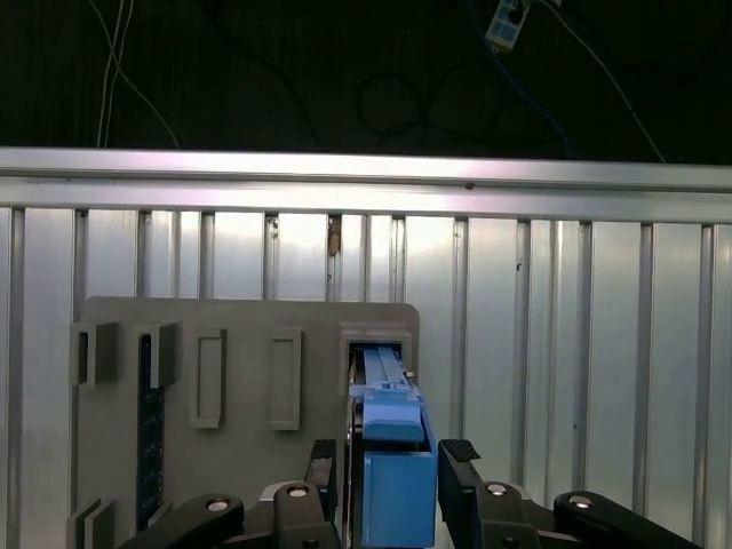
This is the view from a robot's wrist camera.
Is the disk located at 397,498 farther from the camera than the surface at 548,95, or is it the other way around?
surface at 548,95

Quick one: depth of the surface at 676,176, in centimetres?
28.6

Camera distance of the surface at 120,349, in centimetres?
27.4

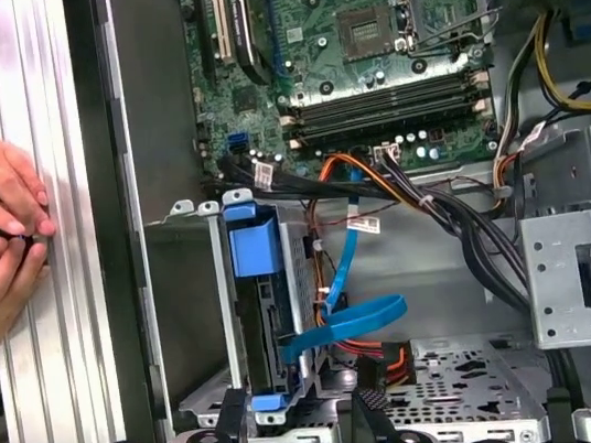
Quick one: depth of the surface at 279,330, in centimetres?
24.3

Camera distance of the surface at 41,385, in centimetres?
45.7

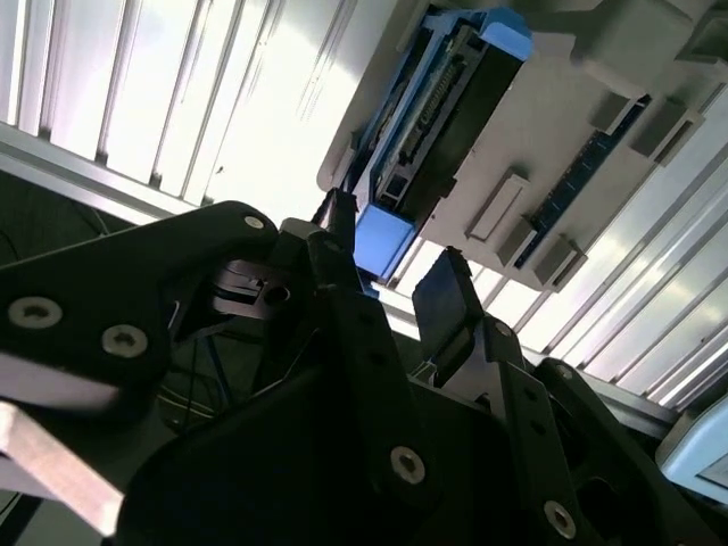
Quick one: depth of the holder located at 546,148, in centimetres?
30.9

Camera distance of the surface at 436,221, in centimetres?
33.7

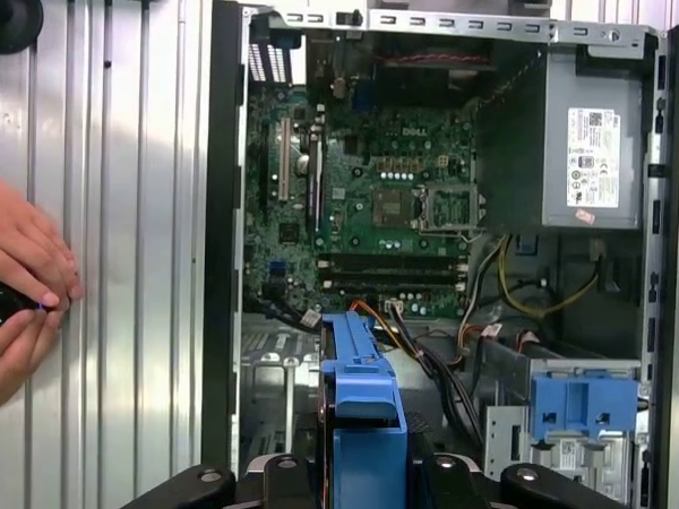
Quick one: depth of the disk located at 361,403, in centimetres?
12.8

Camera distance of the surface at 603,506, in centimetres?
9.7

